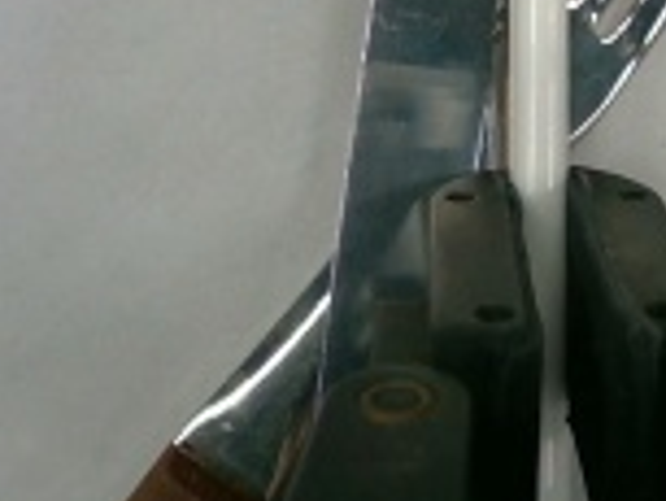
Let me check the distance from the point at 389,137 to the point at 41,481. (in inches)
~2.4 in

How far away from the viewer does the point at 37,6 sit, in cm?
Estimated at 11.6 cm.

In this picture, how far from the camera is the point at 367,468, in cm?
I'd estimate 6.3 cm.

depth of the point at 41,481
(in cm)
Approximately 11.8 cm.

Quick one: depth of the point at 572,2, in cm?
10.7 cm from the camera.

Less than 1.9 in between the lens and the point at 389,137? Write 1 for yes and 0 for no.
0

